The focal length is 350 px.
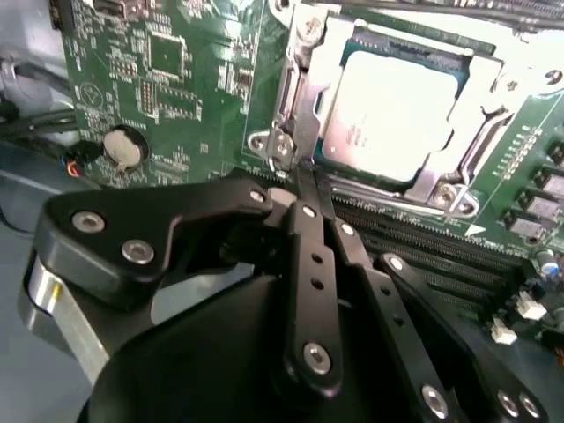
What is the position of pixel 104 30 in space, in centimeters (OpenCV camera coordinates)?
(-7.4, -7.6, 14.6)

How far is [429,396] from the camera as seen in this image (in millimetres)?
64

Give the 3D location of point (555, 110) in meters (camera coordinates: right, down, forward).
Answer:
(0.095, -0.034, 0.119)

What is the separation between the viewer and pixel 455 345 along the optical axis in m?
0.09

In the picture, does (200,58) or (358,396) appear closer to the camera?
(358,396)

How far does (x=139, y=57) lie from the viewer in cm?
14.9

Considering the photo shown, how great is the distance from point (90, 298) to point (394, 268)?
0.287 ft

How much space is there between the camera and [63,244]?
65 millimetres

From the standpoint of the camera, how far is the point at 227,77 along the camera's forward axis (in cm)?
14.3

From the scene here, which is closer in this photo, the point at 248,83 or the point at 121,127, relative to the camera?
the point at 248,83

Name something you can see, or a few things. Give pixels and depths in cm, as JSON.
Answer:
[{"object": "cpu", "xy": [397, 105], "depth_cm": 12.4}, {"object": "coin battery", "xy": [123, 145], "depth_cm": 17.0}, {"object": "motherboard socket", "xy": [294, 98], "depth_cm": 13.5}]

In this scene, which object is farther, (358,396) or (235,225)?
(235,225)

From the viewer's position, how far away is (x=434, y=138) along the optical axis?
0.13 m

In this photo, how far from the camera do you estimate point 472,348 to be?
8.8cm

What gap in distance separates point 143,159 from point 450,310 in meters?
0.15

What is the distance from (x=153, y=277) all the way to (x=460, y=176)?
0.393 feet

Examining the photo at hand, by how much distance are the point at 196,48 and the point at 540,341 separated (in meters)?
0.22

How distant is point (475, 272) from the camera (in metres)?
0.16
